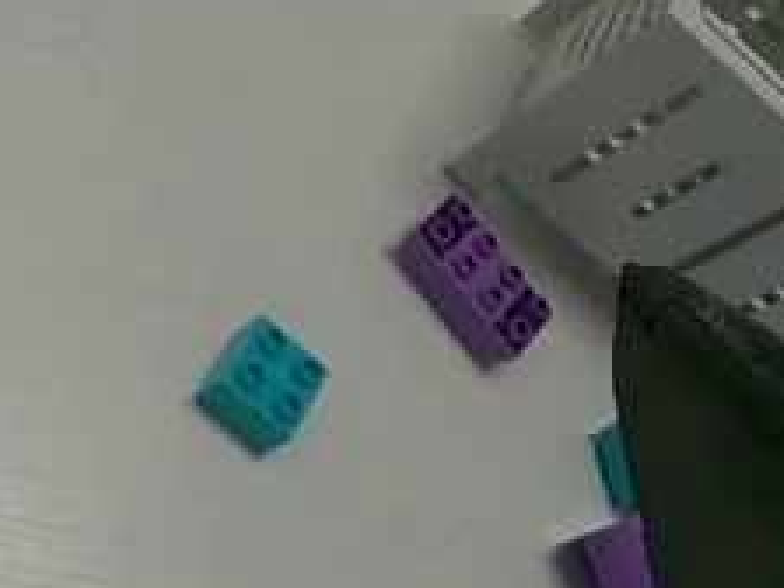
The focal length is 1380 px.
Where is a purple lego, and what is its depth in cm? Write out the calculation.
Position in the image: (456, 264)
Edges: (422, 221), (525, 344)
Span in the image = sqrt((525 - 422)**2 + (344 - 221)**2) = 160 px
True span ~ 6.1 cm
Depth = focal length * true span / span in the image = 1380 * 6.1 / 160 = 52.6 cm
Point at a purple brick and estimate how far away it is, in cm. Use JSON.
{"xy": [610, 554], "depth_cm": 49.5}
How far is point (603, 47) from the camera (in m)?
0.517
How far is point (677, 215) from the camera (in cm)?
53.8
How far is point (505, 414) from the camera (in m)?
0.533
